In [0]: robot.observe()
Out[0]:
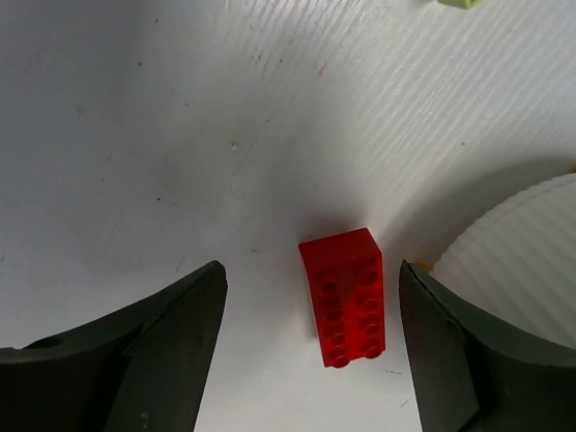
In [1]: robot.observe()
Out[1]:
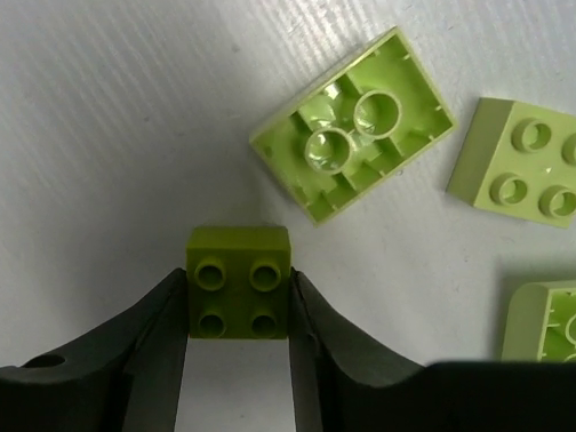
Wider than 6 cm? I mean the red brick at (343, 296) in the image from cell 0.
no
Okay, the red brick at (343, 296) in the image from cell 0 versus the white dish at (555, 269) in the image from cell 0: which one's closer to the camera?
The white dish, I think.
